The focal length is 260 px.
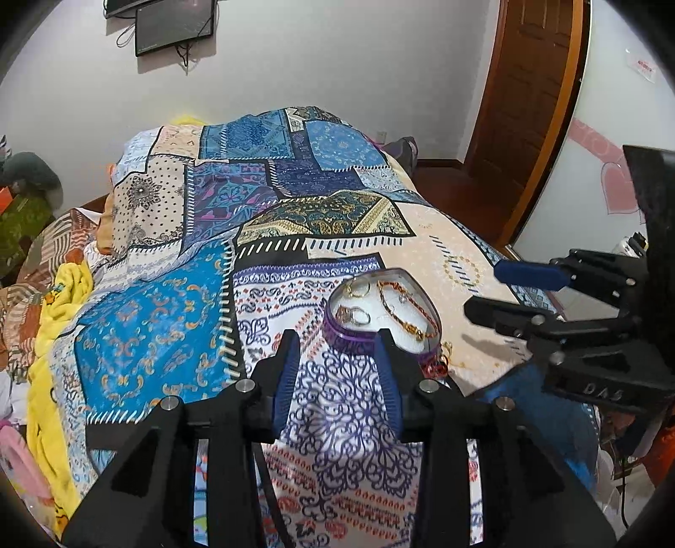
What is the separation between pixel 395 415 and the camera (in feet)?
0.235

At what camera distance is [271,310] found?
0.241 metres

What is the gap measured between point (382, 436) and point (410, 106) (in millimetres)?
1903

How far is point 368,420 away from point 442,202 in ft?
5.573

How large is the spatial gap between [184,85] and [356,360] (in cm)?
145.3

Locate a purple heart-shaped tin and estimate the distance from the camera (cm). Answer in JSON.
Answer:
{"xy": [352, 338], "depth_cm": 19.8}

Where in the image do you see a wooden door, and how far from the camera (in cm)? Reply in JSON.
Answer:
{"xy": [531, 105], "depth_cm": 110.3}

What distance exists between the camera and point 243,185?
1.601 ft

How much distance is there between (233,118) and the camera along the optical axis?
3.776ft

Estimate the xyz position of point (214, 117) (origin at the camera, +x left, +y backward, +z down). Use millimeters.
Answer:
(666, -1095, -830)

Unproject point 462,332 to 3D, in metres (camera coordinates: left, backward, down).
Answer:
(-0.129, -0.243, 0.063)

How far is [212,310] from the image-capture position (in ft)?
0.772

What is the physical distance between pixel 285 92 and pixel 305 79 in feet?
0.431

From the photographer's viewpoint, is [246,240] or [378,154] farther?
[378,154]

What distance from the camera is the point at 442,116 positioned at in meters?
1.641

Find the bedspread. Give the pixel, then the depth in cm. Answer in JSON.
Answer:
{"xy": [295, 210], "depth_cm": 33.3}

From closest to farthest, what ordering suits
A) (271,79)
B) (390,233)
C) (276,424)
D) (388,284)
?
1. (276,424)
2. (388,284)
3. (390,233)
4. (271,79)

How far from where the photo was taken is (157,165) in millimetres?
456

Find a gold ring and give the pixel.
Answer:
(357, 289)

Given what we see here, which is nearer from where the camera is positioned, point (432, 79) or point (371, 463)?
point (371, 463)

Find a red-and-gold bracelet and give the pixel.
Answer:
(407, 310)

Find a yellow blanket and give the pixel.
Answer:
(63,304)

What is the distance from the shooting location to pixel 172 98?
898 mm
